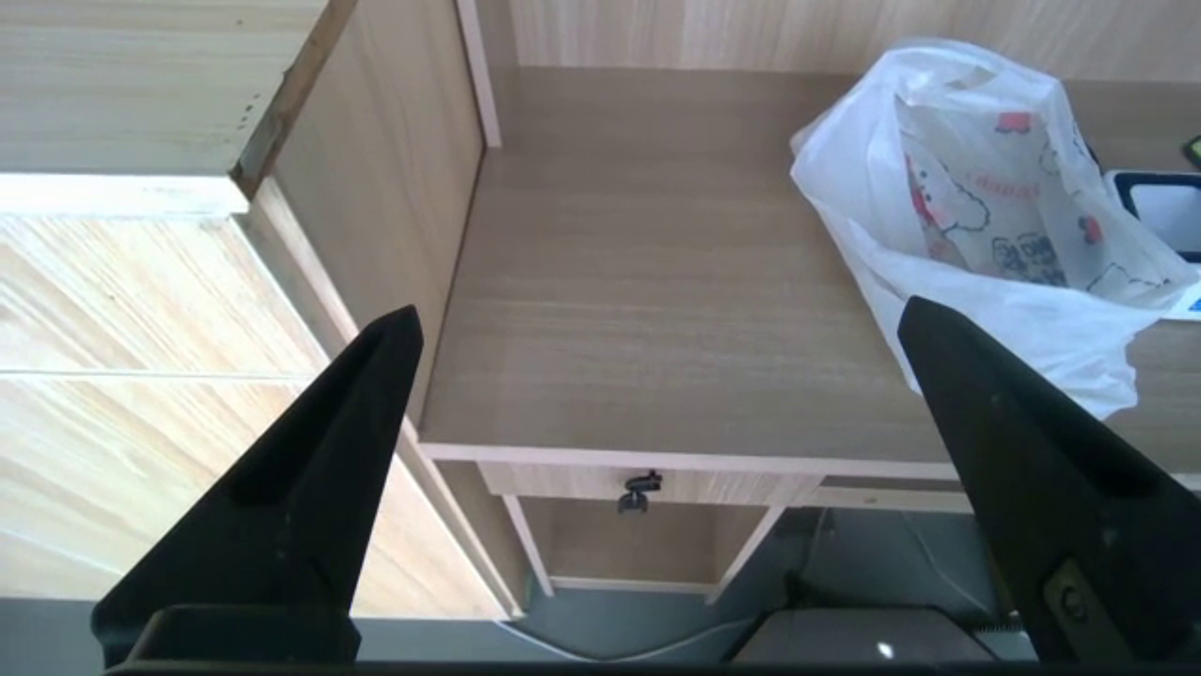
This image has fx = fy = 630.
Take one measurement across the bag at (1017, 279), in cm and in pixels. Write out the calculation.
Physical size ≈ 30.8 cm
Opposite edges: (867, 72), (1113, 411)
Apparent size = √((1113 - 867)² + (411 - 72)²) = 419 px
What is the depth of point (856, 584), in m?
1.042
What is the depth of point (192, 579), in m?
0.072
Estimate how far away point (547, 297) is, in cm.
51.4
